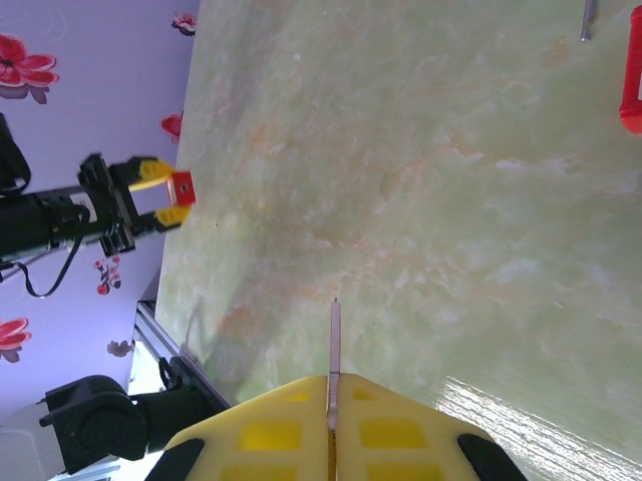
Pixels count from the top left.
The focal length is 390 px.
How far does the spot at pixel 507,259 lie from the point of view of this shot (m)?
About 0.200 m.
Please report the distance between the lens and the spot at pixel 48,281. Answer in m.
About 0.615 m.
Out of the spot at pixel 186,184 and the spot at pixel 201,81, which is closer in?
The spot at pixel 186,184.
